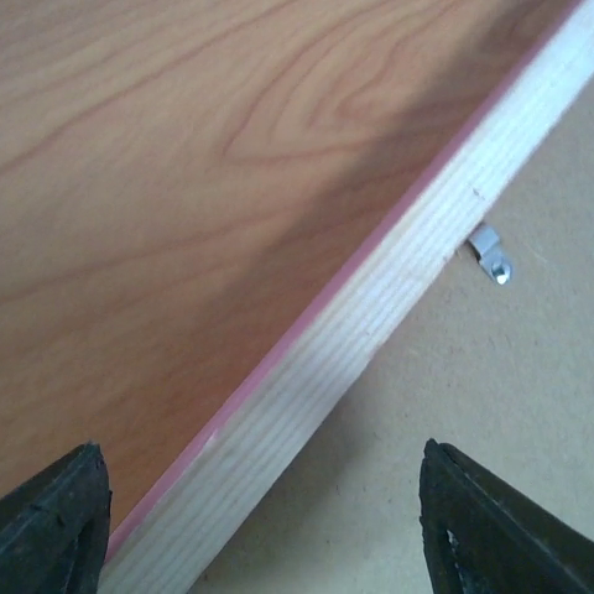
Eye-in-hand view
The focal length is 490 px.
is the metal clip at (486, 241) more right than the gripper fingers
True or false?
true
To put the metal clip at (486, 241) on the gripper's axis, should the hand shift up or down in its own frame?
up
